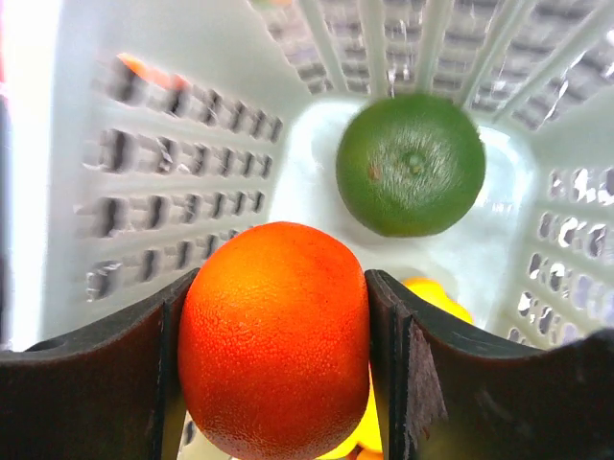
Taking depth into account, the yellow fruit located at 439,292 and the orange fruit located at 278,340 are 13.1 cm apart.
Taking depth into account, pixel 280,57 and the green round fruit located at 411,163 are 7.6 cm apart.
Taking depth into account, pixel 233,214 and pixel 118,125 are 9.6 cm apart.
